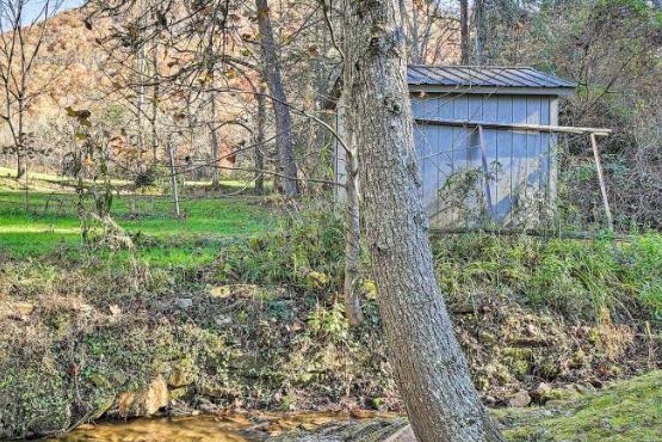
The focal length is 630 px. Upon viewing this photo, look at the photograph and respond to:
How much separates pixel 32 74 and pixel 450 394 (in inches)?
909

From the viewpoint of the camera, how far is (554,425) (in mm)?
4344

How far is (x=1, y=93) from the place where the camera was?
26.6m

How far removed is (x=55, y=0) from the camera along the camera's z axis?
16.5 metres

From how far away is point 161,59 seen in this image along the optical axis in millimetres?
4899

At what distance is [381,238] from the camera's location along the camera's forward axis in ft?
9.18

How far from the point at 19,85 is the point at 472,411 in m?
18.4

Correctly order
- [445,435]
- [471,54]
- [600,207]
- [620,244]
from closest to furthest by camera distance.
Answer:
[445,435] < [620,244] < [600,207] < [471,54]

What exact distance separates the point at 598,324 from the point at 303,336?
3.01 metres

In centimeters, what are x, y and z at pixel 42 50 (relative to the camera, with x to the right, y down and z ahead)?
(-1013, -597, 2086)

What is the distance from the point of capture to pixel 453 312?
671cm

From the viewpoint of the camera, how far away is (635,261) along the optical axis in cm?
802

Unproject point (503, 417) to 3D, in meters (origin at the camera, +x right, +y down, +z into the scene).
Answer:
(1.18, 1.43, 4.87)

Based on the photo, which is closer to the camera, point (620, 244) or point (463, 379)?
point (463, 379)

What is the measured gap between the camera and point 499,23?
15160 mm

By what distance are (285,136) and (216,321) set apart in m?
2.78

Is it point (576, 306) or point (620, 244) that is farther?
point (620, 244)

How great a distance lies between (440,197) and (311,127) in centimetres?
184

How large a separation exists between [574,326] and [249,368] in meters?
3.30

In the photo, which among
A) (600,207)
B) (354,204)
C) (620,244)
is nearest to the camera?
(354,204)

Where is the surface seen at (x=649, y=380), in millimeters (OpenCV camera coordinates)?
(2282, 1216, 5309)

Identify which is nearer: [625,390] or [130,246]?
[625,390]

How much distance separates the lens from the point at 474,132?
921 centimetres
